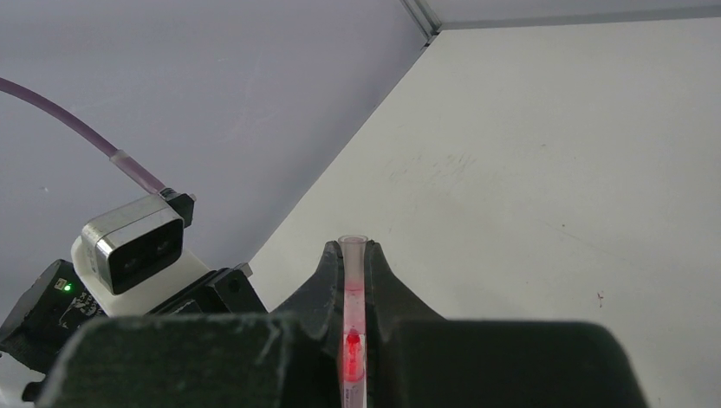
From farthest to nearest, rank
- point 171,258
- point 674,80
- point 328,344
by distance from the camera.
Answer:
1. point 674,80
2. point 171,258
3. point 328,344

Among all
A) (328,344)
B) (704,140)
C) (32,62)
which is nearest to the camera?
(328,344)

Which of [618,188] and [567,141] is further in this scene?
[567,141]

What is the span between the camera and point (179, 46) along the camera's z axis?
0.583 meters

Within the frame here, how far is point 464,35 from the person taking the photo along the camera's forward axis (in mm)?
627

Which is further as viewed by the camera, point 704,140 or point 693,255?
point 704,140

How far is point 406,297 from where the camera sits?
9.0 cm

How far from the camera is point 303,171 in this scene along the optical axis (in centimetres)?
76.9

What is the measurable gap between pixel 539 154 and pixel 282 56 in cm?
47.2

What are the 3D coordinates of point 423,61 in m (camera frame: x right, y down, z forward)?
(0.112, -0.255, 0.667)

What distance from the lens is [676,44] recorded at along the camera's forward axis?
0.361 meters

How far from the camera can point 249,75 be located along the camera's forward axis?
0.649 meters

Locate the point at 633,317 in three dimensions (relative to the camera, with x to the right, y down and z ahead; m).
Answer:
(0.195, 0.081, 0.265)

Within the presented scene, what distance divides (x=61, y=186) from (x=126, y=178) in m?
0.089

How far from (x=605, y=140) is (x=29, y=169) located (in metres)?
0.751

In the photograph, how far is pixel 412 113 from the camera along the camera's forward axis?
595 mm

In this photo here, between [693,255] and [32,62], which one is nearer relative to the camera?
[693,255]

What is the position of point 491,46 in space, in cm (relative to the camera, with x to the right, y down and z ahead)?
(19.6, -23.5, 55.6)

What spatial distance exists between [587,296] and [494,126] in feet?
0.788

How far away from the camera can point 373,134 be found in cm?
63.5

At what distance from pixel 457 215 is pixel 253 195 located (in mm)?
450

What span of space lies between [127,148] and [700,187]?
0.717 meters

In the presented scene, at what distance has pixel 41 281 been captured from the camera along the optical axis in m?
0.238
